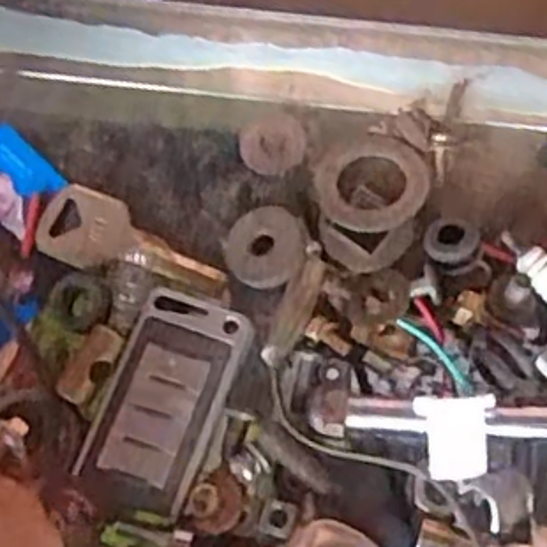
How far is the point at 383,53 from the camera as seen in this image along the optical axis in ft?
1.008

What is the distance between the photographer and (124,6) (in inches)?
12.89

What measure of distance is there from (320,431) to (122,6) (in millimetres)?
159

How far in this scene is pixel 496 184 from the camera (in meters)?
0.286

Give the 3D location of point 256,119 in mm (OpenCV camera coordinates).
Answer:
(-5, -48, 303)

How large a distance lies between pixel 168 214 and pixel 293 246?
0.042 meters

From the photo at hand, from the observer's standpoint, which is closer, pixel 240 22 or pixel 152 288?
pixel 152 288

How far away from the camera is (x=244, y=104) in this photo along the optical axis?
30.6 cm

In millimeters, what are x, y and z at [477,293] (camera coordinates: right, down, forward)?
(56, 6, 268)

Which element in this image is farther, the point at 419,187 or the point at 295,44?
the point at 295,44

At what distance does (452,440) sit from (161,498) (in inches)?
3.06

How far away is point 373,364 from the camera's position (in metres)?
0.272

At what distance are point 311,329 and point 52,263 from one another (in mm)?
80

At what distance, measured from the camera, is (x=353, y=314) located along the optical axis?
27.6 centimetres

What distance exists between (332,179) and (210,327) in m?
0.057

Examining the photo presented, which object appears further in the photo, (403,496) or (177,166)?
(177,166)

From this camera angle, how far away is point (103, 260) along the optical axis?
293mm

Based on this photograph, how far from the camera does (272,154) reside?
0.298m

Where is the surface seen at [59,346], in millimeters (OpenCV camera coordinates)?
(-61, 21, 288)

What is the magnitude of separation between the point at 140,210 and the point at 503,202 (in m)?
0.108

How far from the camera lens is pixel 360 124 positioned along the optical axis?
11.63 inches
